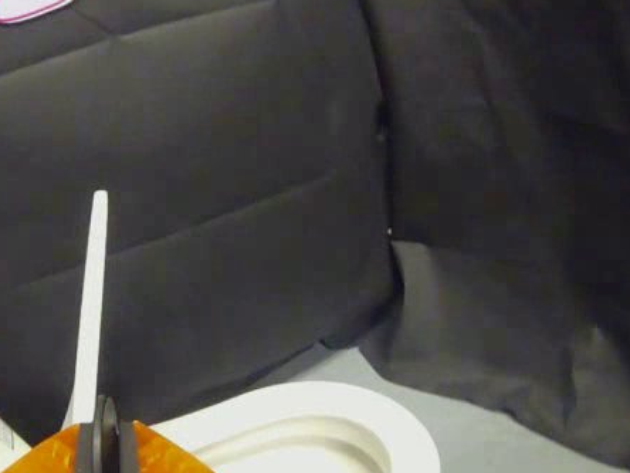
Tell me the distance from the camera to the spot at pixel column 65, row 75.
a. 14 centimetres
b. 30 centimetres
c. 61 centimetres
Answer: c. 61 centimetres
Which is nearer to the camera, would you say: the spot at pixel column 420, row 286 or the spot at pixel column 128, row 203?
a. the spot at pixel column 128, row 203
b. the spot at pixel column 420, row 286
Answer: a. the spot at pixel column 128, row 203
Say the depth of the spot at pixel column 129, row 27.
a. 34 centimetres
b. 122 centimetres
c. 64 centimetres
d. 231 centimetres
Answer: c. 64 centimetres
farther from camera: the spot at pixel column 220, row 394 or the spot at pixel column 2, row 147?
a. the spot at pixel column 220, row 394
b. the spot at pixel column 2, row 147
Answer: a. the spot at pixel column 220, row 394
depth from camera for the spot at pixel column 173, row 128
a. 34 centimetres
b. 16 centimetres
c. 73 centimetres
Answer: c. 73 centimetres
How far is it from the spot at pixel column 129, row 27 over to the spot at pixel column 220, row 394?
a. 359 centimetres
b. 43 centimetres
c. 178 centimetres
d. 88 centimetres
Answer: d. 88 centimetres
